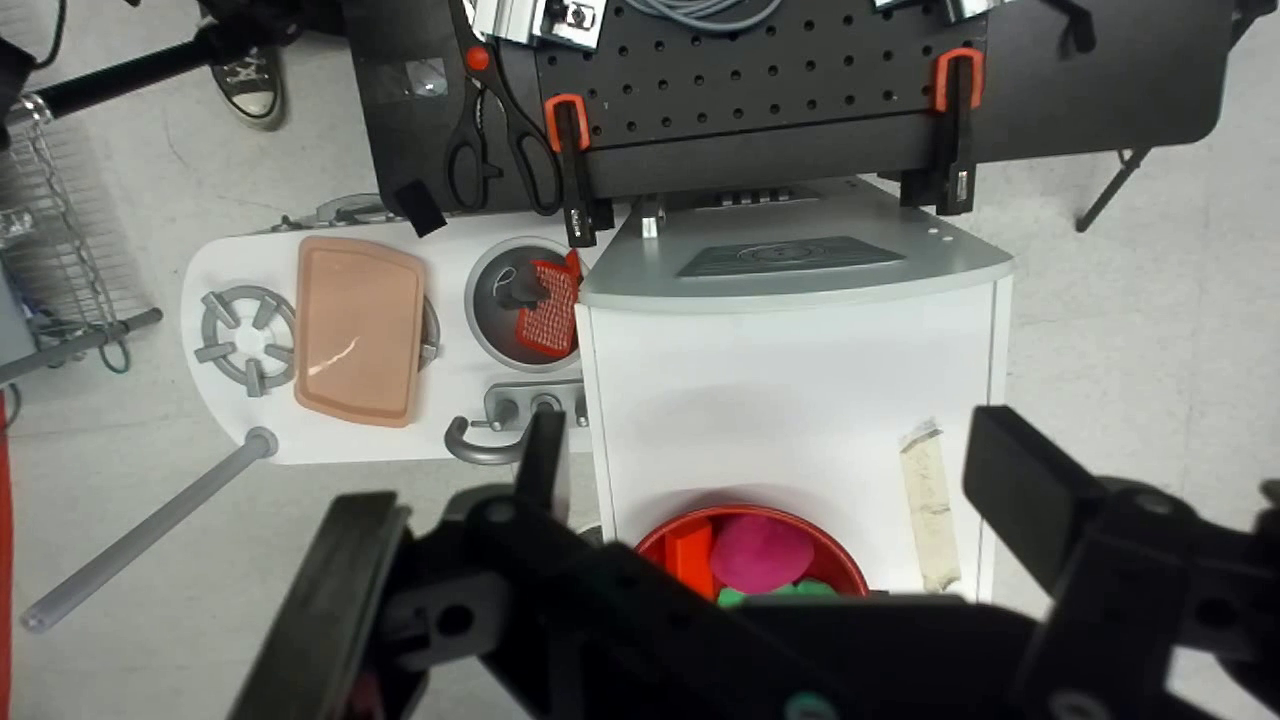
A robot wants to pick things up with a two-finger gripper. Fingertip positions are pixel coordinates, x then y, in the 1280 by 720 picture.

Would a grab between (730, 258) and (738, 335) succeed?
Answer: Yes

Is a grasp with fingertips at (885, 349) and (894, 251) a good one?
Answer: No

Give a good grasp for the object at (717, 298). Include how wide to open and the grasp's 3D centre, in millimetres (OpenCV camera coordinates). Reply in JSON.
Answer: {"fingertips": [[757, 269], [758, 323]], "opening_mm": 33, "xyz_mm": [72, -37, 439]}

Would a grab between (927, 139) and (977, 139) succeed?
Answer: Yes

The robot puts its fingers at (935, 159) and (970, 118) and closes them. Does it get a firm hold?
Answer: No

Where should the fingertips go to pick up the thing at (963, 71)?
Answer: [[924, 135], [977, 131]]

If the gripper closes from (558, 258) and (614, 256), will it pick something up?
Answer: No

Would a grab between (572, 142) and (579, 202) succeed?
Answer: No

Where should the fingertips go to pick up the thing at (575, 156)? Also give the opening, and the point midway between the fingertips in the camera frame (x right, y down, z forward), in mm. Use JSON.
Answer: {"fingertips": [[553, 175], [598, 168]], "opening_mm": 34, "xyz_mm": [-46, -136, 532]}

